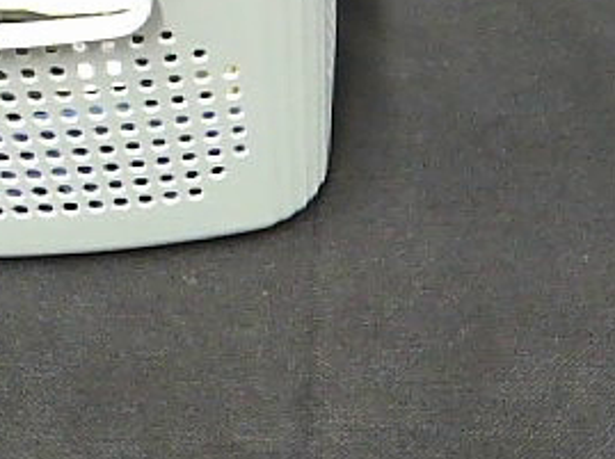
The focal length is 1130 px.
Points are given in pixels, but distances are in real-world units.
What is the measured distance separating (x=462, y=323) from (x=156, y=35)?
0.528ft

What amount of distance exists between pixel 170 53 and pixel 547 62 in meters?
0.215

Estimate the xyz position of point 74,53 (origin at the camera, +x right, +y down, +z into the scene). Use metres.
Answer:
(-0.080, -0.061, 0.390)

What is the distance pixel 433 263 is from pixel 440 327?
0.107ft

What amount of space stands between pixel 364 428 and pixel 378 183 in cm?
12.4

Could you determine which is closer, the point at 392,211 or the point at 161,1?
the point at 161,1

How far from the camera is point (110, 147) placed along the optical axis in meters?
0.428

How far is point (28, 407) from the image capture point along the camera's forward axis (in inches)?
16.88

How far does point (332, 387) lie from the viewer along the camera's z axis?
0.425 metres

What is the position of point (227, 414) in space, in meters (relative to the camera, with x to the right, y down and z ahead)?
(-0.030, 0.070, 0.420)

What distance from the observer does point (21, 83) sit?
39.9 cm

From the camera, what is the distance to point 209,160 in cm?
43.9

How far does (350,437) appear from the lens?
0.409 meters

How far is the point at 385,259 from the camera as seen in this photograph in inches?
18.31

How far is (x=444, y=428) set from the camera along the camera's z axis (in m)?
0.410

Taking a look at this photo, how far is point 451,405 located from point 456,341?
29 mm

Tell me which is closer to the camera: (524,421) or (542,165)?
(524,421)

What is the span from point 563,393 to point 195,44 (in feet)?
0.602

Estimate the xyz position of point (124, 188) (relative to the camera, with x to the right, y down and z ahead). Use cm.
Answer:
(-7.3, -1.6, 44.6)

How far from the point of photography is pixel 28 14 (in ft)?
1.318

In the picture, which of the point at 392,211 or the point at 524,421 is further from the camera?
the point at 392,211
